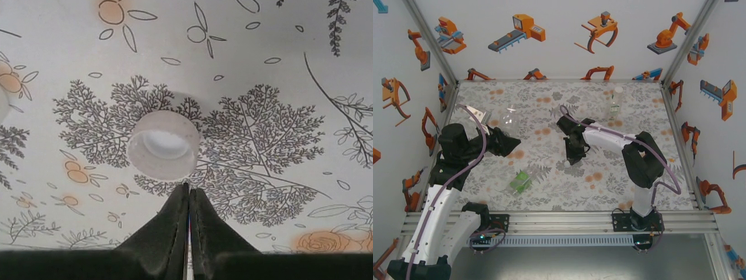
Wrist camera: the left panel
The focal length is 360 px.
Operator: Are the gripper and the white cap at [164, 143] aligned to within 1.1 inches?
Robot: Yes
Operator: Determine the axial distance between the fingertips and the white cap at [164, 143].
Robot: 2.4 centimeters more.
